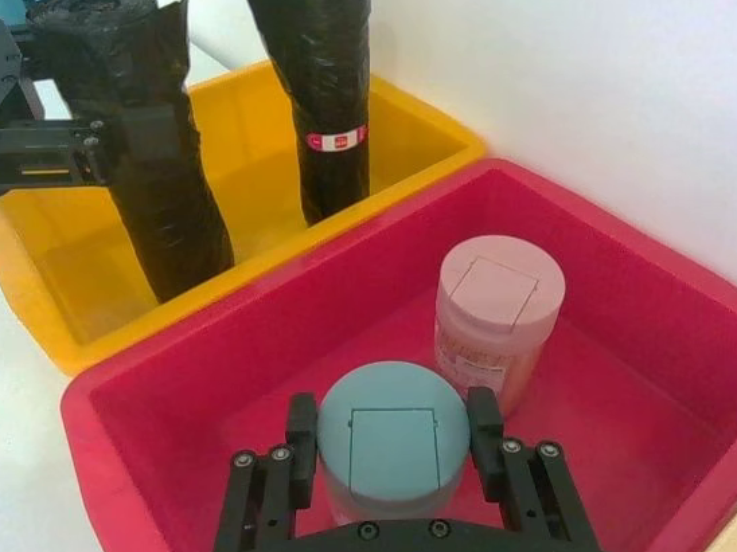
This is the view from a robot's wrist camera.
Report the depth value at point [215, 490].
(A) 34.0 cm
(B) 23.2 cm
(B)
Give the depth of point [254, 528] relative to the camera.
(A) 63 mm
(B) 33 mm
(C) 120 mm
(C)
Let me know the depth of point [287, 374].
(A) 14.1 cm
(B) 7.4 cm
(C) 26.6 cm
(C)
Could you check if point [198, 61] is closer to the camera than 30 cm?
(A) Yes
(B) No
(B)
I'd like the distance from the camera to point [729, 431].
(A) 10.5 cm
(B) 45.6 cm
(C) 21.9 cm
(C)
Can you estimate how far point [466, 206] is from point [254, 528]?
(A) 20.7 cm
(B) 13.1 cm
(A)
